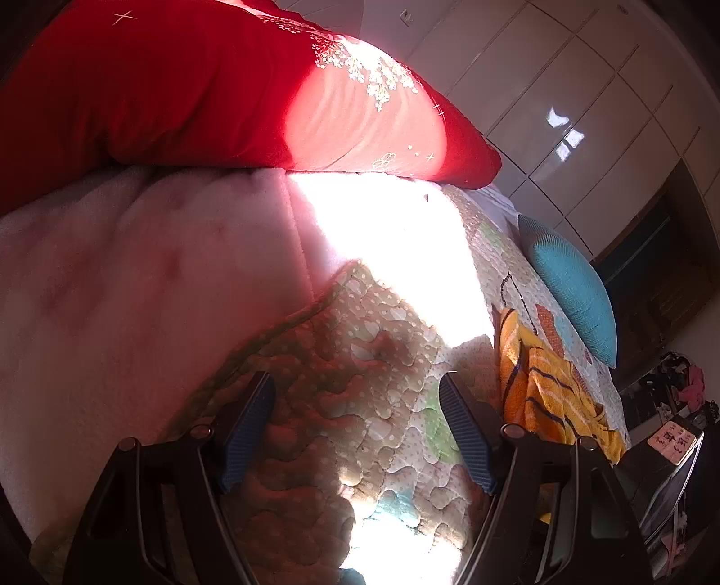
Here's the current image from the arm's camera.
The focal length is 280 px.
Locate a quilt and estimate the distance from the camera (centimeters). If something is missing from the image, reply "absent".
(342, 378), 14.5 centimeters

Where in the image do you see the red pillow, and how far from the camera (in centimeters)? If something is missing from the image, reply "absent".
(216, 90), 12.1 centimeters

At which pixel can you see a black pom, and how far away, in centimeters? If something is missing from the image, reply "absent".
absent

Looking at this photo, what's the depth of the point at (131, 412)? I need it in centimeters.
Around 7.8 centimeters

